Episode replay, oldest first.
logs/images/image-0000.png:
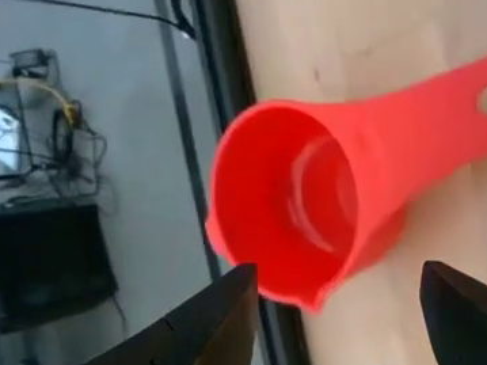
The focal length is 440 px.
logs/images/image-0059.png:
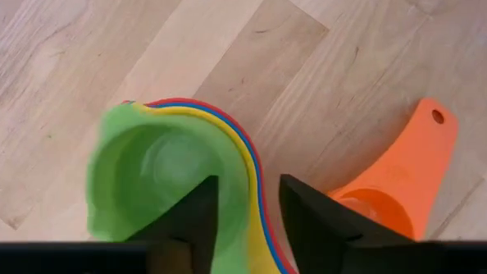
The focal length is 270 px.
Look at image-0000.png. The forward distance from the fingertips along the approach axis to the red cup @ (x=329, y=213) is 10.6 cm.
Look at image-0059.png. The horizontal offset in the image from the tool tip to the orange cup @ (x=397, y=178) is 8.7 cm right.
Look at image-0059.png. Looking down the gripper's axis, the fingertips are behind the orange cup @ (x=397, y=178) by 3.8 cm.
